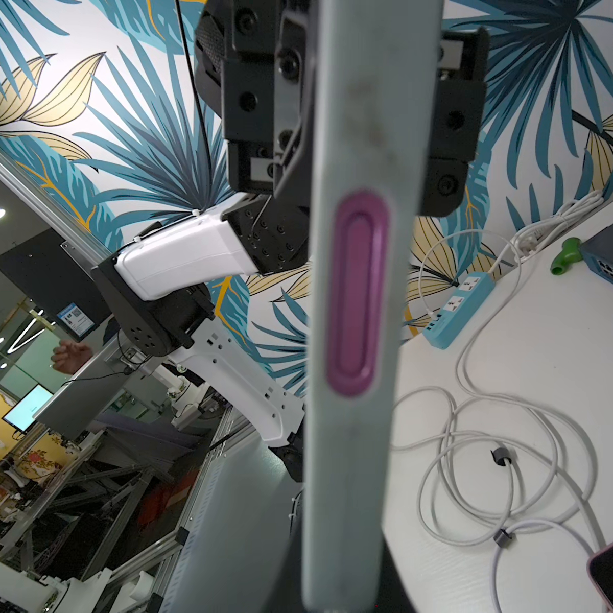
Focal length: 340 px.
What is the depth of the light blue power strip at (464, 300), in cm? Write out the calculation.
Real size ≈ 16.4 cm
Edges: (431, 344), (486, 272)
Apparent size = √((486 - 431)² + (344 - 272)²) = 91 px
Depth = focal length × real size / apparent size = 340 × 16.4 / 91 = 61.3 cm
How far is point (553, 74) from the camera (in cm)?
58.4
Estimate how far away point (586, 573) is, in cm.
29.6
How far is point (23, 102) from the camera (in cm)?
63.7
